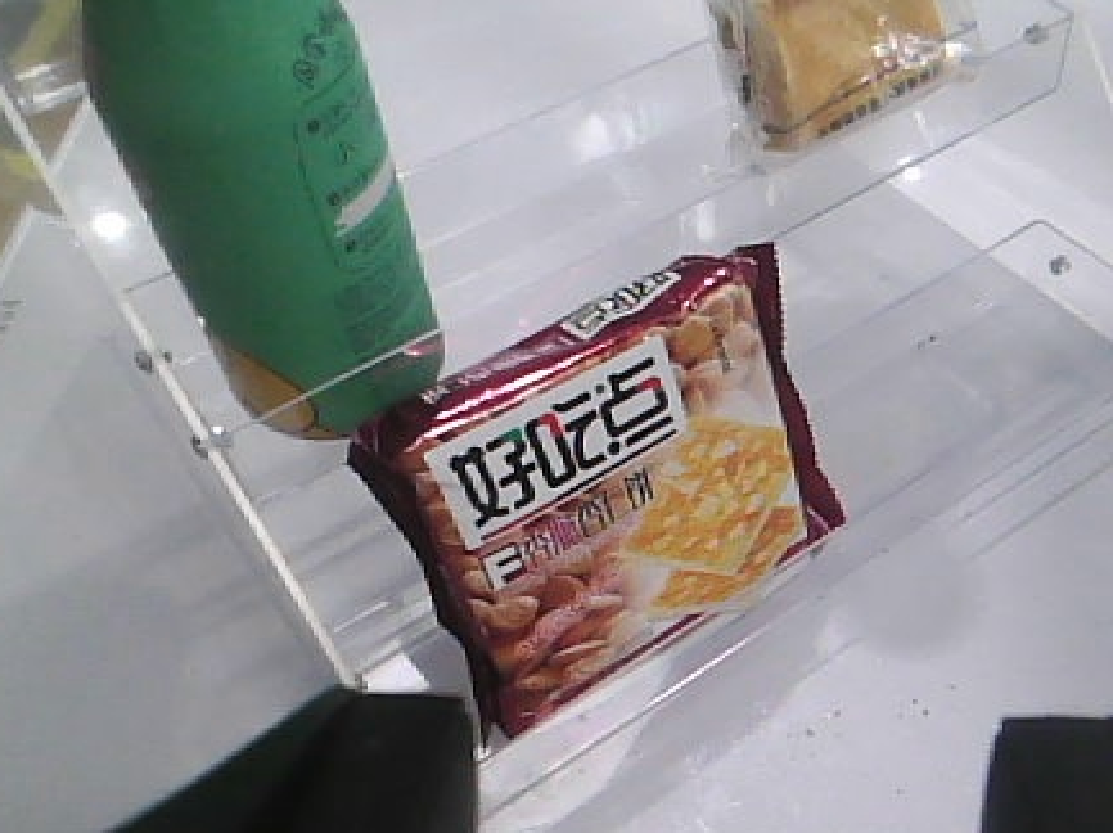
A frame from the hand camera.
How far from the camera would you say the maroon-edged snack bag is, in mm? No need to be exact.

384 millimetres.

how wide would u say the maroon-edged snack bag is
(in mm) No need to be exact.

133 millimetres.

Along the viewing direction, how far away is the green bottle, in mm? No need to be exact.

297 millimetres.

